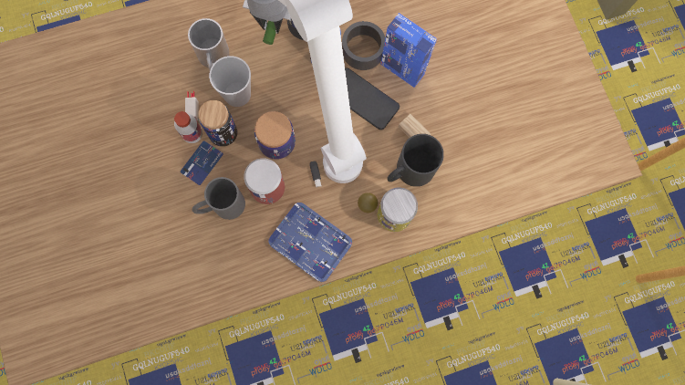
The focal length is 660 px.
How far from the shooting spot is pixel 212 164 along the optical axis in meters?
1.432

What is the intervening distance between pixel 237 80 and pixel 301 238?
37.7 cm

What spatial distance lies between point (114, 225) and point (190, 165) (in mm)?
200

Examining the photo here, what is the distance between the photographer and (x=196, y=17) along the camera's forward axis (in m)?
1.504

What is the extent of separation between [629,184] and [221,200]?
150.5 centimetres

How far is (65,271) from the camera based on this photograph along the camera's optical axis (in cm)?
138.1

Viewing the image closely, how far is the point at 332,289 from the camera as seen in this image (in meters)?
2.169

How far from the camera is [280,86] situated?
1473 millimetres

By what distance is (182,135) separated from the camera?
138.9 centimetres

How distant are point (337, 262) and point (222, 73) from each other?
0.468 metres

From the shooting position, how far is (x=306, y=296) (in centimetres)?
216.3

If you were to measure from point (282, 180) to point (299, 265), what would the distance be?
0.596 ft

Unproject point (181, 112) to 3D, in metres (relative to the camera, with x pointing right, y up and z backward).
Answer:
(-0.325, 0.162, -1.350)

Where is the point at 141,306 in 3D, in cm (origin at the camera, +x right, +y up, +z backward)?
(-41.1, -23.2, -136.8)

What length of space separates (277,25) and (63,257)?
2.142ft

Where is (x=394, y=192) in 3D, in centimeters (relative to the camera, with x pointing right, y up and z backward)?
(10.3, -0.1, -131.3)

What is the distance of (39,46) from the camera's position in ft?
4.869

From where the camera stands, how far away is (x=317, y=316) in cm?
215.0
